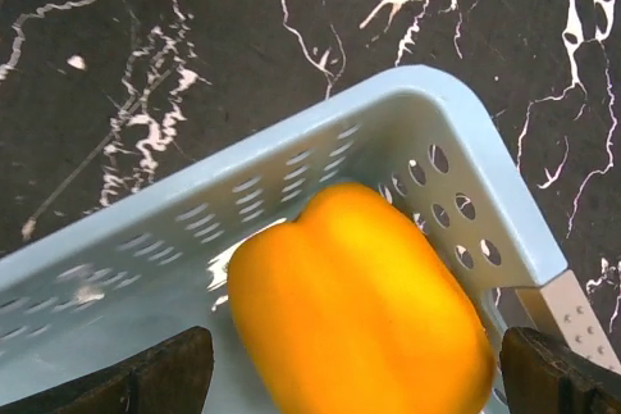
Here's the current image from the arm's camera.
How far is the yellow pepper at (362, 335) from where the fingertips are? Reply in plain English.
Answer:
Close to 0.016 m.
